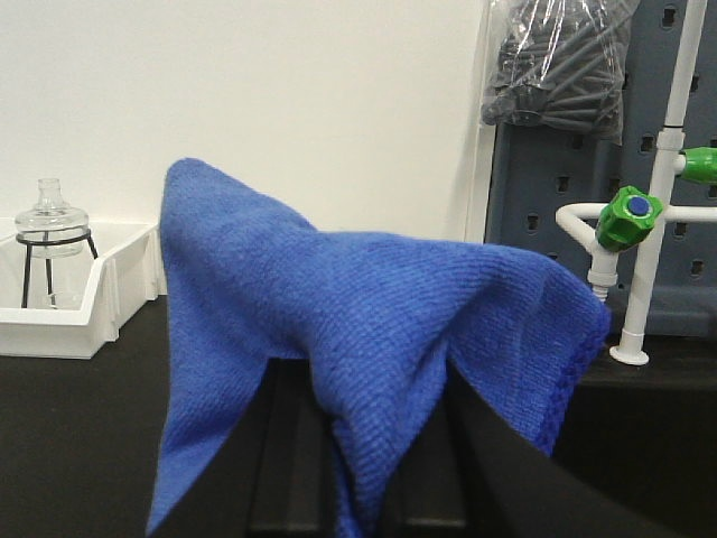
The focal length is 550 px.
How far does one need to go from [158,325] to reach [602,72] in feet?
2.117

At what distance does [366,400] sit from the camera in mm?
86

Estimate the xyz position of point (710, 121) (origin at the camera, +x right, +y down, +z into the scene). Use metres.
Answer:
(0.476, -0.171, 0.747)

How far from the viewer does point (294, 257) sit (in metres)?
0.108

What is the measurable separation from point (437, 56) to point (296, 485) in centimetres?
75.9

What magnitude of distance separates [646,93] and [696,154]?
0.533ft

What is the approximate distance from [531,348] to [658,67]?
29.71 inches

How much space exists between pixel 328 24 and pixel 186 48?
19.6 centimetres

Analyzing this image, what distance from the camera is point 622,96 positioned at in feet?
2.247

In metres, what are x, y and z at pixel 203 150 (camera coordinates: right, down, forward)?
(-0.217, -0.141, 0.801)

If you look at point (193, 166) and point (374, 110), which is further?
point (374, 110)

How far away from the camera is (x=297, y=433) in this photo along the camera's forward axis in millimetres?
86

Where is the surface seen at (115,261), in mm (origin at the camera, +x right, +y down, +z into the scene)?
(-290, 15, 681)

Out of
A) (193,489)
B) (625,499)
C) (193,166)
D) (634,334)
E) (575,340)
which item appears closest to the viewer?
(193,489)

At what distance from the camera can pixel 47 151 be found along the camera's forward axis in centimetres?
80.1

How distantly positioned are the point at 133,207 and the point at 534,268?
79.9cm

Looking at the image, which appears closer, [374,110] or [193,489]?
[193,489]

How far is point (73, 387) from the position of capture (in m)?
0.585

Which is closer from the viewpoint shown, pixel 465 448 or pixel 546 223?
pixel 465 448

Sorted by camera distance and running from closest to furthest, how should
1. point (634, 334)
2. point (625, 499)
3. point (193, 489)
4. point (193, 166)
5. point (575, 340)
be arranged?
1. point (193, 489)
2. point (575, 340)
3. point (193, 166)
4. point (625, 499)
5. point (634, 334)

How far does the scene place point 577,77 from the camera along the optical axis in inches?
26.74

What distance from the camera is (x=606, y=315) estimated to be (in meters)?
0.129

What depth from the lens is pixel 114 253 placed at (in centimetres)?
67.2
